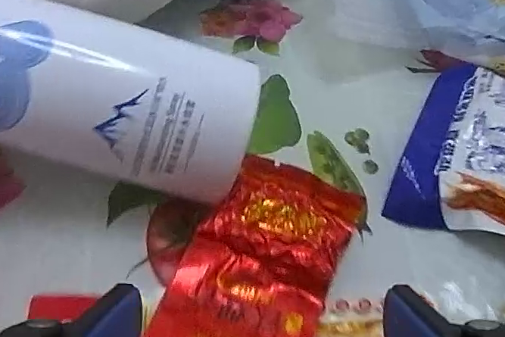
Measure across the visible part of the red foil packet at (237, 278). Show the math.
Actual size ≈ 5.5 cm
Edge pixels: (182, 257), (322, 311)
Size in the image = sqrt((322 - 182)^2 + (311 - 257)^2) = 150 px
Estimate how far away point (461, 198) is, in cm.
22.9
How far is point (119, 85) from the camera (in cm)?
18.8
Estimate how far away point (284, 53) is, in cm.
30.1
